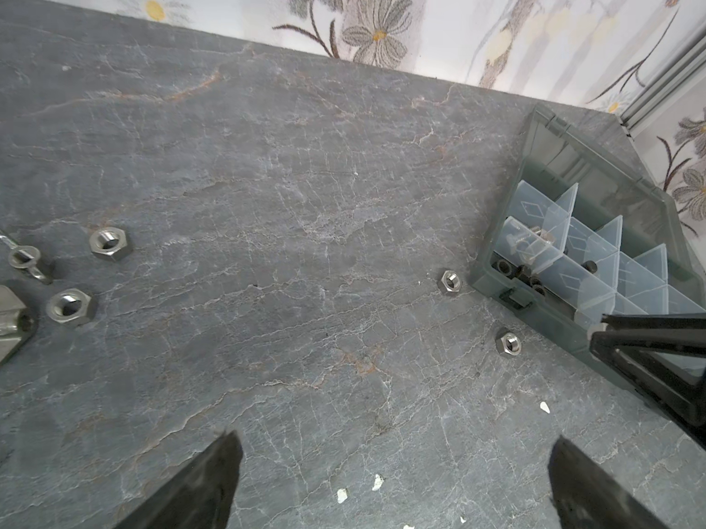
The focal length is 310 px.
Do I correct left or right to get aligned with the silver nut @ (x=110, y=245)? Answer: Left!
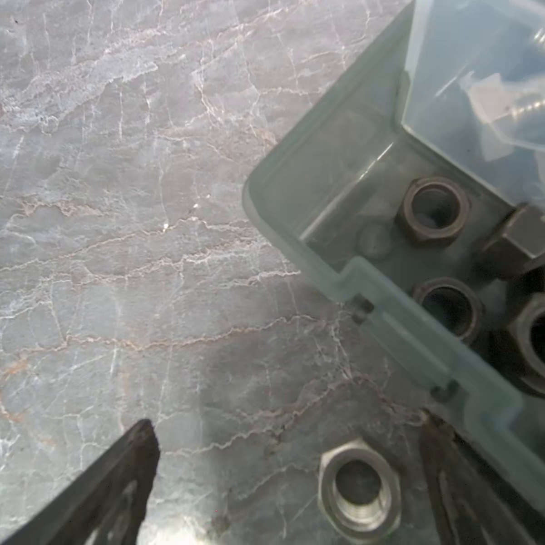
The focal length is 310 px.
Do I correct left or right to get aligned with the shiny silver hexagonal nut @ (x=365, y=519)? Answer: Right!
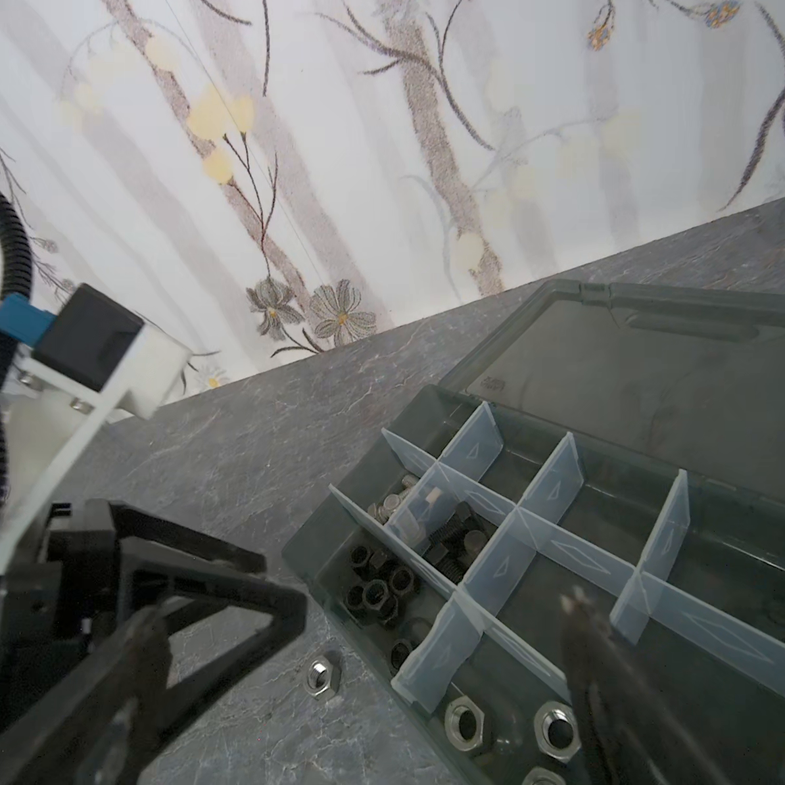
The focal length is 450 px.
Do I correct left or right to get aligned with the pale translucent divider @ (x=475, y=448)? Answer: Right!
